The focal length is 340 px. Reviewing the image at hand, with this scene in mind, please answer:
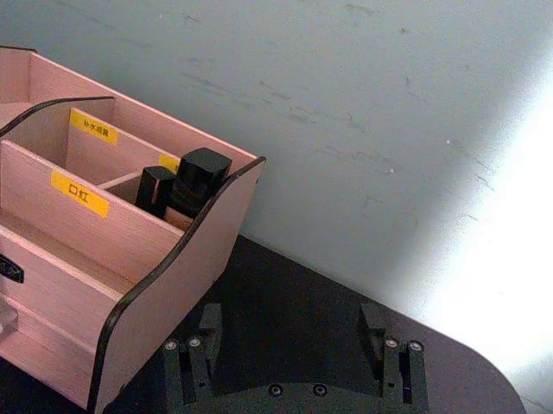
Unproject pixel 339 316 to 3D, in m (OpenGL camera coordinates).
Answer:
(0.073, -0.123, -0.381)

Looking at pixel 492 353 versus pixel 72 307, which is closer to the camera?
pixel 72 307

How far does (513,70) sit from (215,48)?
308 mm

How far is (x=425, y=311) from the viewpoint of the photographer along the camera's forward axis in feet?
1.441

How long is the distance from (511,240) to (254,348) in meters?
0.308

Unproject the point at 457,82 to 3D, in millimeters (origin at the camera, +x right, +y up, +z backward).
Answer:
(184, 126, -339)

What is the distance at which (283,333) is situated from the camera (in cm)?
32.9

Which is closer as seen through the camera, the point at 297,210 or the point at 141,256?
the point at 141,256

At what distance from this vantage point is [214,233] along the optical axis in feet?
0.861

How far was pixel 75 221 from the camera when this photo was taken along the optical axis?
9.71 inches

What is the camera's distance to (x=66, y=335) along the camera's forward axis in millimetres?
198

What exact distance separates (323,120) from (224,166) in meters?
0.185

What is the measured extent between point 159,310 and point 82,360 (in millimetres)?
56

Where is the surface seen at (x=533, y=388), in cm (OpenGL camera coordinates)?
(33.6, -23.6, -43.9)

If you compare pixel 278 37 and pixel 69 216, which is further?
pixel 278 37

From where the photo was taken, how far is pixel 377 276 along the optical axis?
1.444 ft

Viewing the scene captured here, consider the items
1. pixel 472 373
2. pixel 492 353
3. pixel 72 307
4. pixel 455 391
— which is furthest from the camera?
pixel 492 353

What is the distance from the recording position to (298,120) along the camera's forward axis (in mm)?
393

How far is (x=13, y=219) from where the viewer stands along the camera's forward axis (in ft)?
0.869

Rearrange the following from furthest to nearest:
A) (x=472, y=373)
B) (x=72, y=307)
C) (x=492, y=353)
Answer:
(x=492, y=353)
(x=472, y=373)
(x=72, y=307)

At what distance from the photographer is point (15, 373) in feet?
0.698

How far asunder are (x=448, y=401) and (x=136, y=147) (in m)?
0.379

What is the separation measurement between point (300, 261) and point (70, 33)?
0.421m
